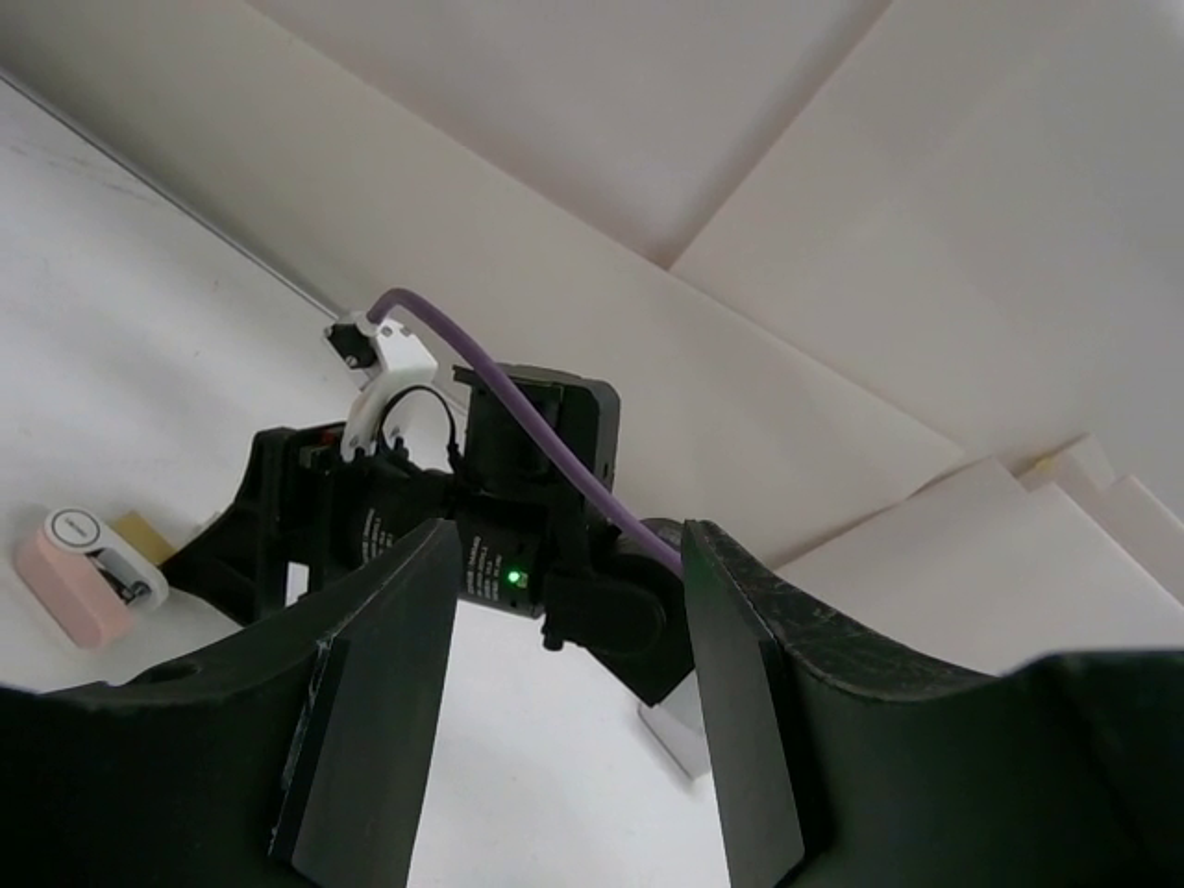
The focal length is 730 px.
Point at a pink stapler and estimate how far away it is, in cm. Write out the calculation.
Position in the image: (84, 565)
Edges: (41, 525), (132, 622)
Span in the image = sqrt((132 - 41)^2 + (622 - 525)^2) = 133 px
Actual span ≈ 6.1 cm
Distance from the camera = focal length * actual span / span in the image = 730 * 6.1 / 133 = 33.5 cm
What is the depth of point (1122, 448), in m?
1.027
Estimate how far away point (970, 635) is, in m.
0.899
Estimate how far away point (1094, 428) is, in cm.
99.2
